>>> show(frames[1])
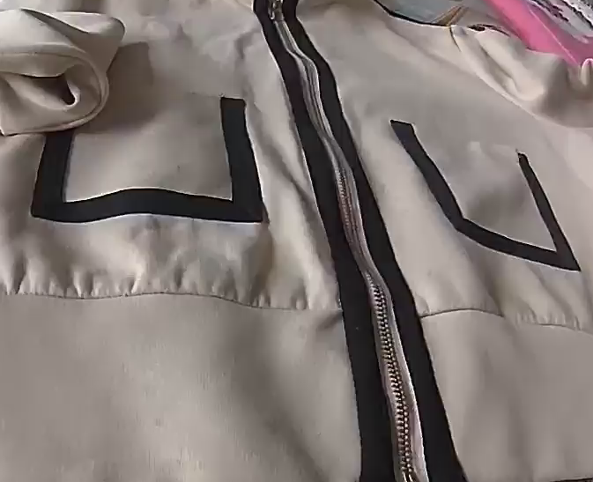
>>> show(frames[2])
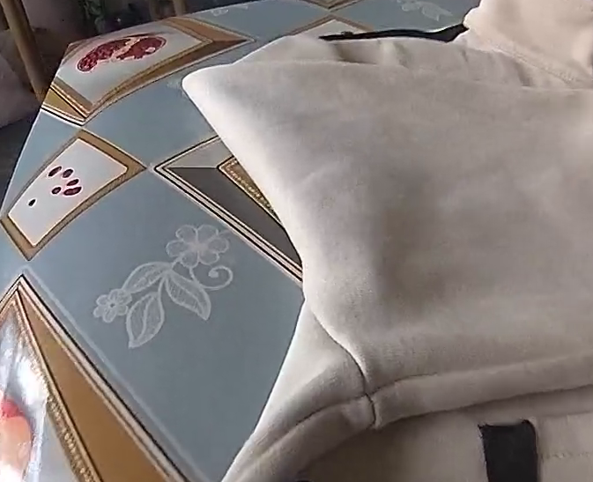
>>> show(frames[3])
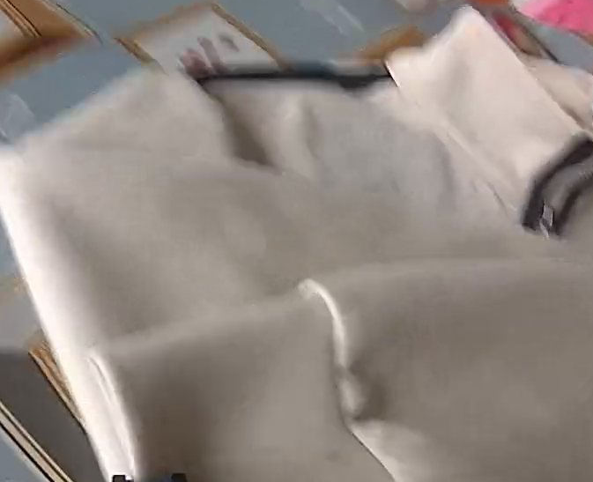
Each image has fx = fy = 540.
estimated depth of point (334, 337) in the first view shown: 23.9 centimeters
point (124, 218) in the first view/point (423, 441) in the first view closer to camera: point (423, 441) in the first view
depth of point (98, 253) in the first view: 23.9 centimeters
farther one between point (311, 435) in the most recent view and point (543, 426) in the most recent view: point (543, 426) in the most recent view
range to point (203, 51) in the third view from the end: 40.4 centimeters
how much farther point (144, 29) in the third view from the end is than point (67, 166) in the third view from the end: 13.4 centimeters
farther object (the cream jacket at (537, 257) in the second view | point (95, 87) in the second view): point (95, 87) in the second view
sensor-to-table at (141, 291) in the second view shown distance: 18.8 centimeters
